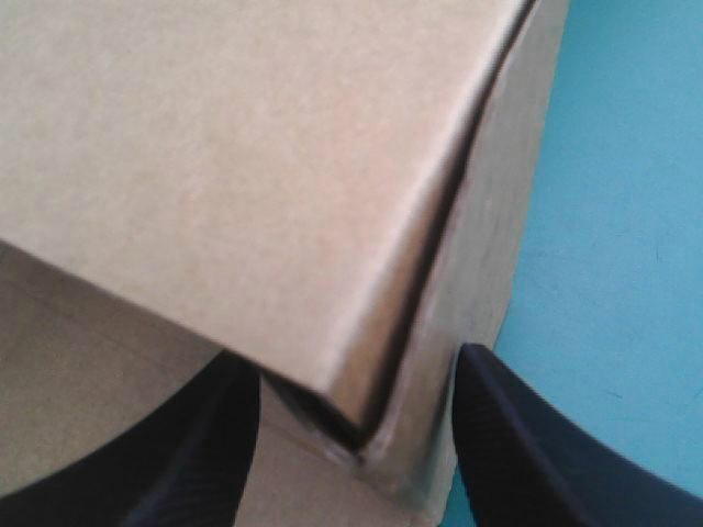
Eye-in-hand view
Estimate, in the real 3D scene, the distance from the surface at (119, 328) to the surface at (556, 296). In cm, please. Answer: 22.2
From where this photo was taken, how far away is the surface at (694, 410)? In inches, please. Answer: 8.6
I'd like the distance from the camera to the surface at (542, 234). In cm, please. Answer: 25.8
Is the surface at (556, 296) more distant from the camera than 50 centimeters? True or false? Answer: False
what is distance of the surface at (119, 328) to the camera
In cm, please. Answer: 29.1
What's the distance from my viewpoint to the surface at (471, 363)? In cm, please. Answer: 10.8
